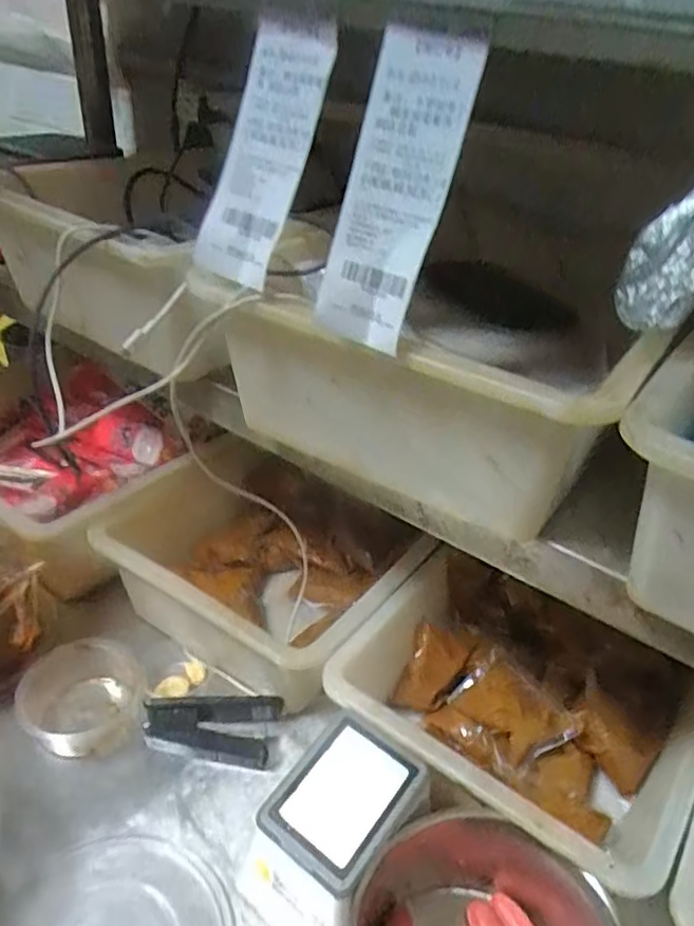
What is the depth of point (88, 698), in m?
0.58
